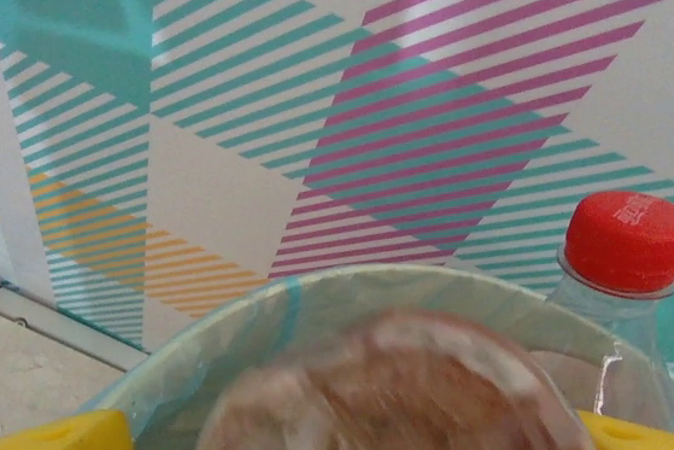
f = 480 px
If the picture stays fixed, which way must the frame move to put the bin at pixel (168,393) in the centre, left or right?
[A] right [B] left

[B] left

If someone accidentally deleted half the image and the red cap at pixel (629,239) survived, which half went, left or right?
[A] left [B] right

[A] left

